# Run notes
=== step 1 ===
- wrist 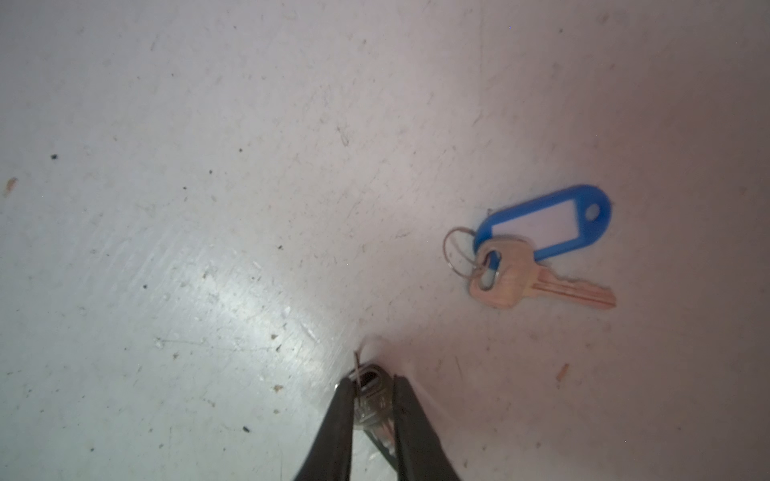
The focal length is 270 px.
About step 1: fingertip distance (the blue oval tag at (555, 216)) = 9.2 cm
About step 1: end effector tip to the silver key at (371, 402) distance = 1.6 cm
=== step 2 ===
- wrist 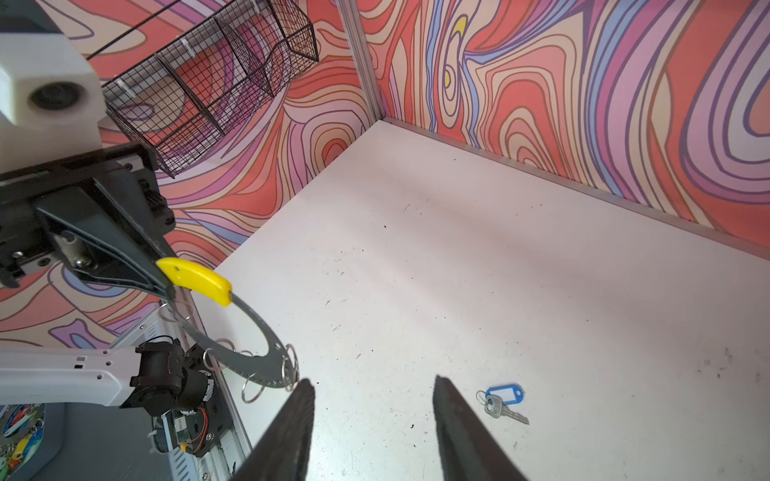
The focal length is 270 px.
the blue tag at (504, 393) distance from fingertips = 37.5 cm
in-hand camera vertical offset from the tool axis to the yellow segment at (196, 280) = up: 0.3 cm
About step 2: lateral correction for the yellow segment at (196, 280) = left
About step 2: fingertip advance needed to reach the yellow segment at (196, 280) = 6.1 cm
